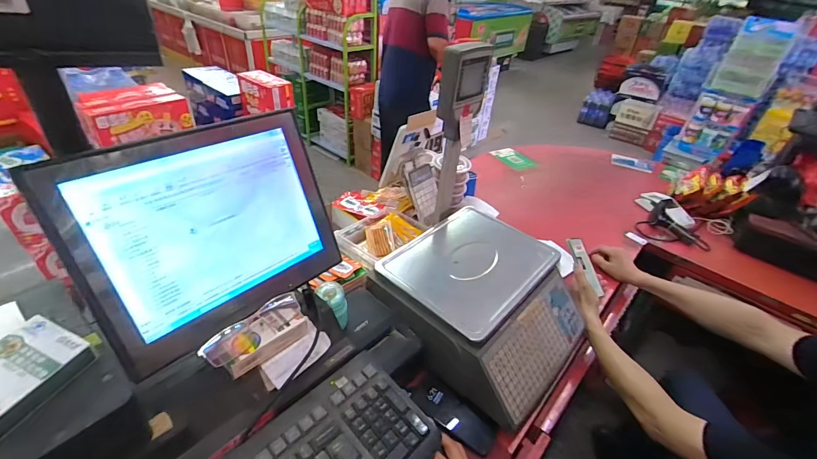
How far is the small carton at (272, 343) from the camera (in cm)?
48.1
